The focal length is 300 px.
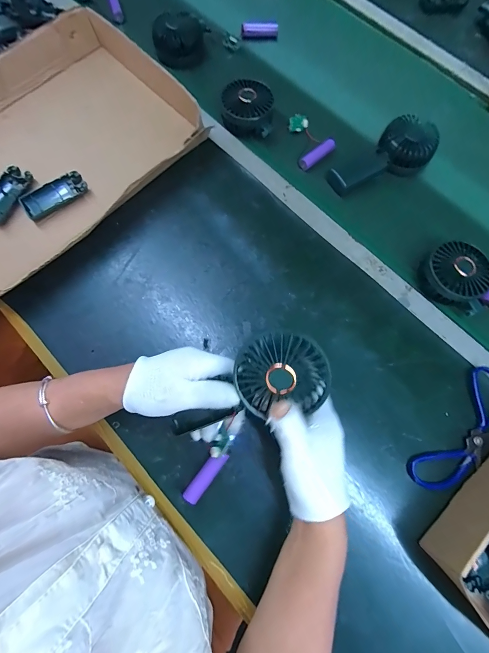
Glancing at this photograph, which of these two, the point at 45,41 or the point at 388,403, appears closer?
the point at 388,403

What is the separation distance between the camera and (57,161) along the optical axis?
1.949ft

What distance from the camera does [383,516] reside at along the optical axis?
355 mm

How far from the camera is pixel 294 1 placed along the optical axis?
62.3 cm

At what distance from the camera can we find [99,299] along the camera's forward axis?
0.424 m

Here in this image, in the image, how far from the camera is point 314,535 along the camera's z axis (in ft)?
0.880

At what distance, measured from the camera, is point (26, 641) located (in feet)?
0.522

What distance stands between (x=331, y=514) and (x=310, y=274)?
29.0cm

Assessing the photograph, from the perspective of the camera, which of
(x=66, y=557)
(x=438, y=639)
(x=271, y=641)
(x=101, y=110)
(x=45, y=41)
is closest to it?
(x=66, y=557)

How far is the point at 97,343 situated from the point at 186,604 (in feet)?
0.980

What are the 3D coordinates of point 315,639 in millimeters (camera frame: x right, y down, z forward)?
(61, 267, 261)

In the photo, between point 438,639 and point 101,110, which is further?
point 101,110

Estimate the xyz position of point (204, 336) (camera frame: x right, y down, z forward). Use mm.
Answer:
(-53, 14, 412)

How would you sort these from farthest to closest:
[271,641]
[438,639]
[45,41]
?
[45,41] > [438,639] > [271,641]

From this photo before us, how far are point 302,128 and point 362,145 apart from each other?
0.103 metres

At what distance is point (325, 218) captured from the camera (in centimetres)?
47.2

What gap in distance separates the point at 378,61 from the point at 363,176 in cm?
31.0

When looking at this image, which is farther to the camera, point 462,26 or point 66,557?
point 462,26

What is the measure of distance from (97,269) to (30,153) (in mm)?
317

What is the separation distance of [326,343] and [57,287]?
1.246 ft

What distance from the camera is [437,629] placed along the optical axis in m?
0.325

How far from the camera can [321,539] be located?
26.3 cm

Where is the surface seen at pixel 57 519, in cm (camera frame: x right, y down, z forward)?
(-13.3, 13.7, 21.7)
